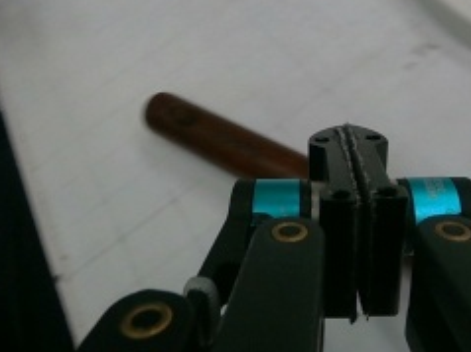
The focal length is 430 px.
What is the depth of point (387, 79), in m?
0.17
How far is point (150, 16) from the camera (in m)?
0.22
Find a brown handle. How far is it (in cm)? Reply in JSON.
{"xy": [255, 158], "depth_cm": 14.7}
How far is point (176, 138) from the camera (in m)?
0.17
